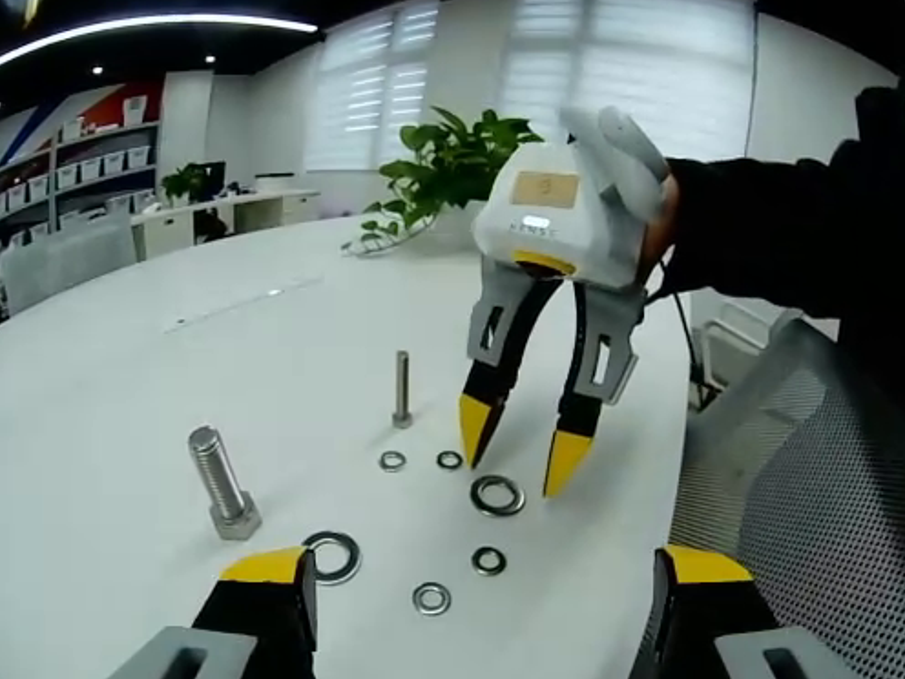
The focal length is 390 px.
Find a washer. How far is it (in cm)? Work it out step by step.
Position in the image: (482, 482)
Edge pixels: (471, 495), (524, 495)
Apparent span = 524 - 471 = 53 px
Real span ≈ 3.5 cm
Depth = focal length * real span / apparent span = 390 * 3.5 / 53 = 25.8 cm
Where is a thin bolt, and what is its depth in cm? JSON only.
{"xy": [402, 418], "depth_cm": 29.3}
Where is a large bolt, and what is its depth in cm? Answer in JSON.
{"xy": [236, 515], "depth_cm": 17.9}
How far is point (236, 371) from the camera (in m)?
0.33
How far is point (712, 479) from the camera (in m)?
0.26
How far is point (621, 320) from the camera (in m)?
0.18
